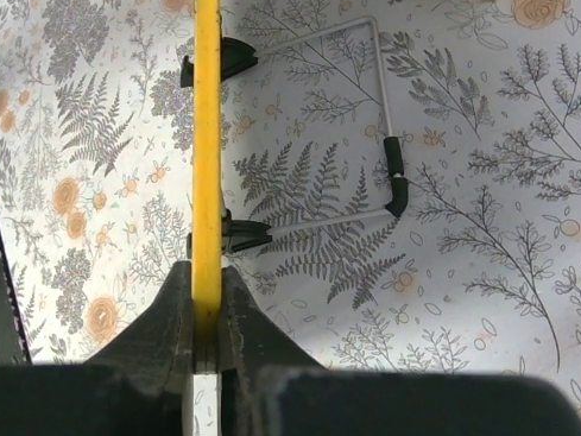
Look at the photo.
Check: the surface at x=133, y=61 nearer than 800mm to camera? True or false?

True

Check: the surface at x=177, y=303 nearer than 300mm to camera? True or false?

True

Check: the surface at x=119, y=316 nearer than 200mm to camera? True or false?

False

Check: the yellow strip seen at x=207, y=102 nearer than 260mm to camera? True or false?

True

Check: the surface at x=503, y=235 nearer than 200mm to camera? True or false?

False

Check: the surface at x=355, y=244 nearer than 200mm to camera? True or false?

False

